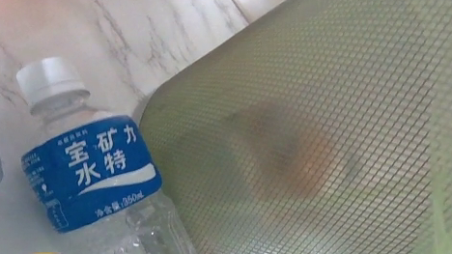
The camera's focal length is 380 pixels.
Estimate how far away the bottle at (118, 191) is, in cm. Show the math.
Actual span: about 5.9 cm
Edges: (52, 223), (158, 173)
Span in the image = sqrt((158 - 52)^2 + (223 - 173)^2) = 117 px
Depth = focal length * actual span / span in the image = 380 * 5.9 / 117 = 19.2 cm
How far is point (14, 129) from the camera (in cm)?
21.7
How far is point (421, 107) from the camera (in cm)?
15.6
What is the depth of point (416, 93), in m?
0.157
